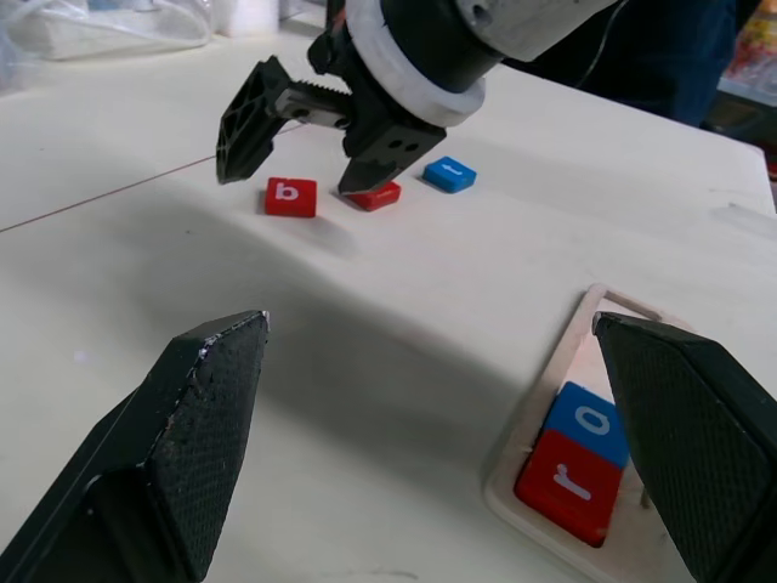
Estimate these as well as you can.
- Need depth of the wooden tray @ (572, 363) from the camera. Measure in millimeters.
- 228 mm.
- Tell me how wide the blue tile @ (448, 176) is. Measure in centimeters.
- 3.5 cm.
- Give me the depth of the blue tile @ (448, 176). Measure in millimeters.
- 351 mm.
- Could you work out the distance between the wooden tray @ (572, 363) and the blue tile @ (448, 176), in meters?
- 0.176 m.
